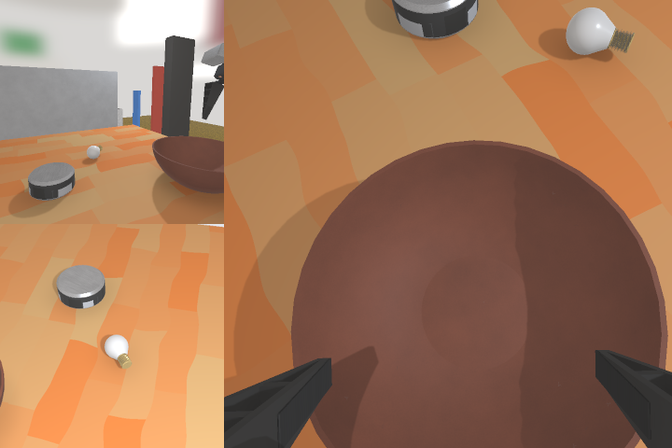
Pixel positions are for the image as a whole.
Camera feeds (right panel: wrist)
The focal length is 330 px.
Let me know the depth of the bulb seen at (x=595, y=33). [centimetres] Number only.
27.1
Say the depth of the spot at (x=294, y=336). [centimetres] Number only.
17.6
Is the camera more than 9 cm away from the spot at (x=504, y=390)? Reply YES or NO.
YES
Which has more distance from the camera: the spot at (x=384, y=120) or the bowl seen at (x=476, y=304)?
spot at (x=384, y=120)
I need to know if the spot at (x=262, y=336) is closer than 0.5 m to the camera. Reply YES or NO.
YES
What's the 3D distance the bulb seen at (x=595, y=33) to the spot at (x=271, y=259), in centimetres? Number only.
32.5
